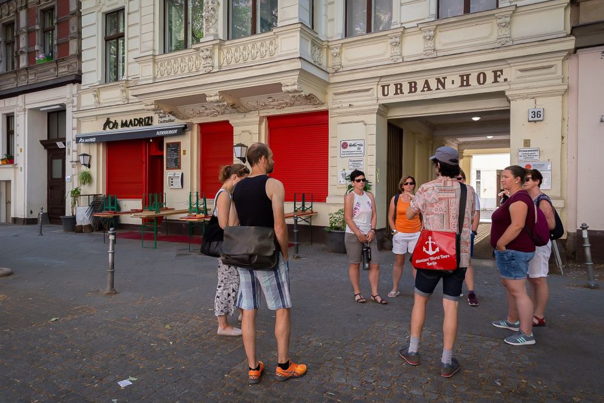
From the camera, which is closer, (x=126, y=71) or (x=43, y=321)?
(x=43, y=321)

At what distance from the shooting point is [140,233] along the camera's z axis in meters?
14.4

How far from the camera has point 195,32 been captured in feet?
44.2

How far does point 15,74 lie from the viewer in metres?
18.5

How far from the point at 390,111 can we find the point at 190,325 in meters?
8.24

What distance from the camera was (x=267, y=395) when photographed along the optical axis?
327cm

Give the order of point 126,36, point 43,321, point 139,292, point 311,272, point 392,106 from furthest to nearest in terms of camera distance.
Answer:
1. point 126,36
2. point 392,106
3. point 311,272
4. point 139,292
5. point 43,321

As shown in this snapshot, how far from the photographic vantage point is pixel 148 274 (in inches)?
307

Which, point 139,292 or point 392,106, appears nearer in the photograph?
point 139,292

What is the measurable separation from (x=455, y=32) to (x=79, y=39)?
14143 mm

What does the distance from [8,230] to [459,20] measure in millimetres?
16741

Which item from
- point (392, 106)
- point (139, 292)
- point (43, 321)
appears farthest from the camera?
point (392, 106)

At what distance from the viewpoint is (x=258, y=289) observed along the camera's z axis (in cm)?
356

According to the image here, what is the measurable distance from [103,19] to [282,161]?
30.5ft

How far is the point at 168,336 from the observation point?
4554mm

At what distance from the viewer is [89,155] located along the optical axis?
15991mm

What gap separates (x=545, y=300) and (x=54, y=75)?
18.7 metres

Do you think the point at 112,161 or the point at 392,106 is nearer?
the point at 392,106

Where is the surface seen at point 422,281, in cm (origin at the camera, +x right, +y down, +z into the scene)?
(102, 68, 362)

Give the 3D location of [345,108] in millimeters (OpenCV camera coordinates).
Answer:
(1134, -2436, 11110)

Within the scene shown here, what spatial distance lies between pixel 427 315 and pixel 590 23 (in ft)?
23.2

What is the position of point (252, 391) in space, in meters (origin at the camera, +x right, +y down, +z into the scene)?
(-0.39, 1.49, 3.33)

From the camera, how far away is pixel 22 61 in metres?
18.4
